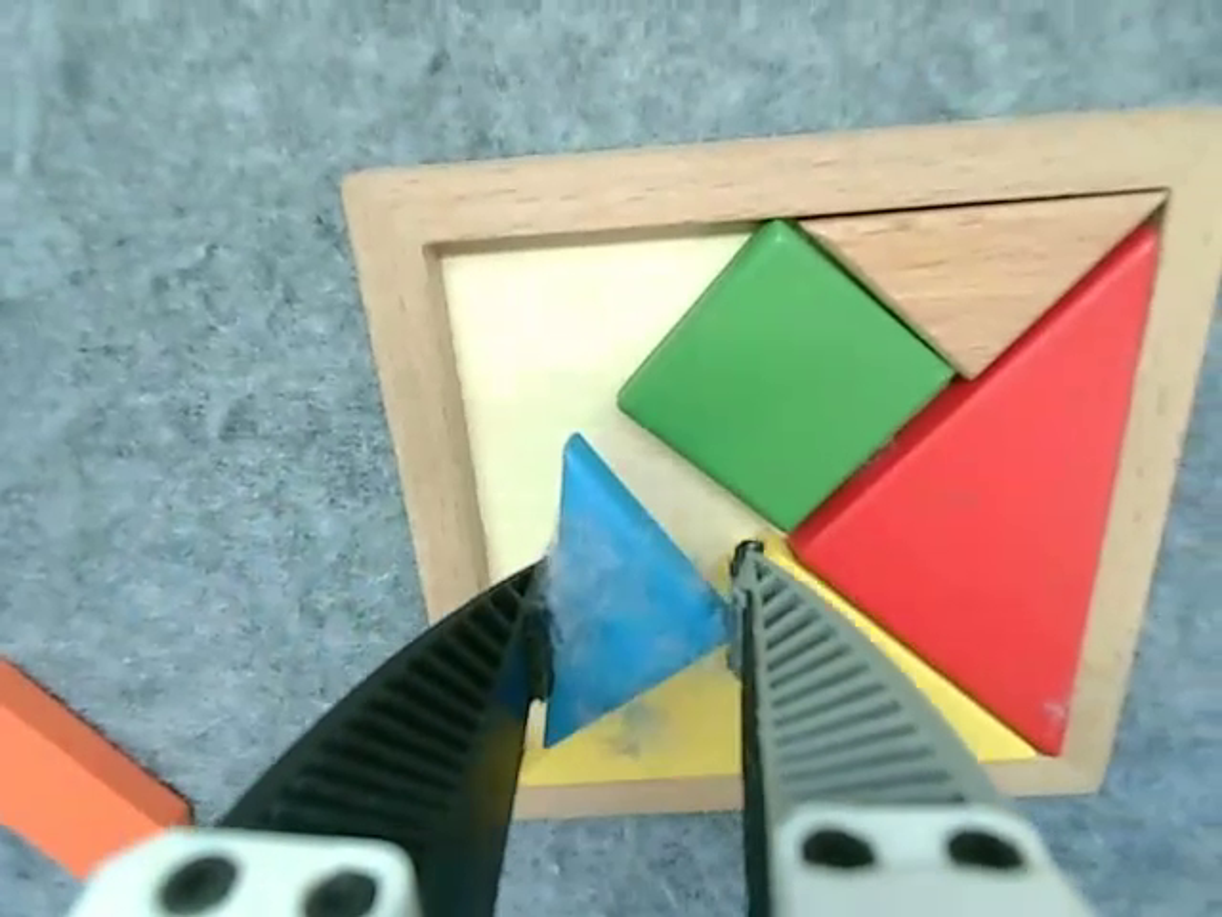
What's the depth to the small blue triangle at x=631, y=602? 11.5 cm
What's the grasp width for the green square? 3.5 cm
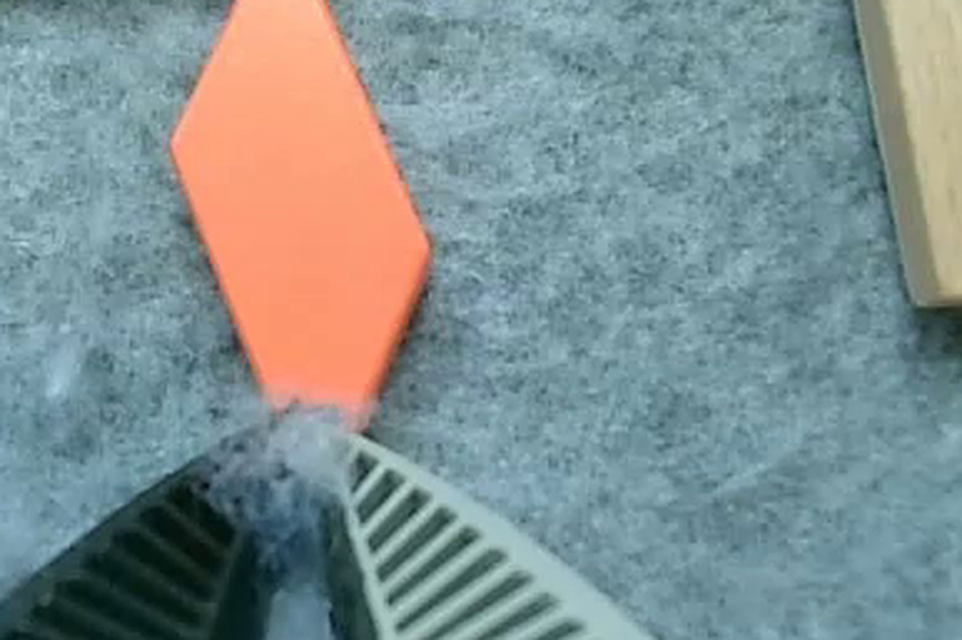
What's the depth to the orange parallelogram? 13.3 cm
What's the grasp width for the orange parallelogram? 2.5 cm
